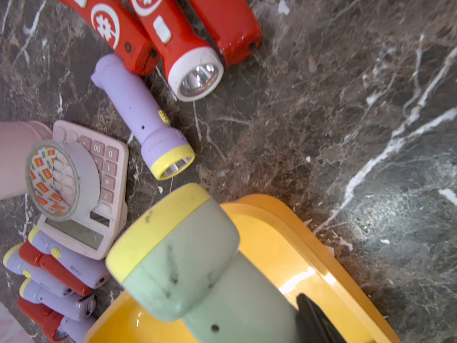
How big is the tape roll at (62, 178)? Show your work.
Actual size: about 8.7 cm
Opposite edges: (62, 141), (62, 220)
Size in the image = 220 - 141 = 79 px
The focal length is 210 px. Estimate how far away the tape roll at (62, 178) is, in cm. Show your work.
Distance = focal length * actual size / size in the image = 210 * 8.7 / 79 = 23.1 cm
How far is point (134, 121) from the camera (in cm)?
19.9
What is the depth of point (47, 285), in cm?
29.3
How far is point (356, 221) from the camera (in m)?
0.193
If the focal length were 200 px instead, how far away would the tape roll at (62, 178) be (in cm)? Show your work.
Distance = focal length * actual size / size in the image = 200 * 8.7 / 79 = 22.0 cm
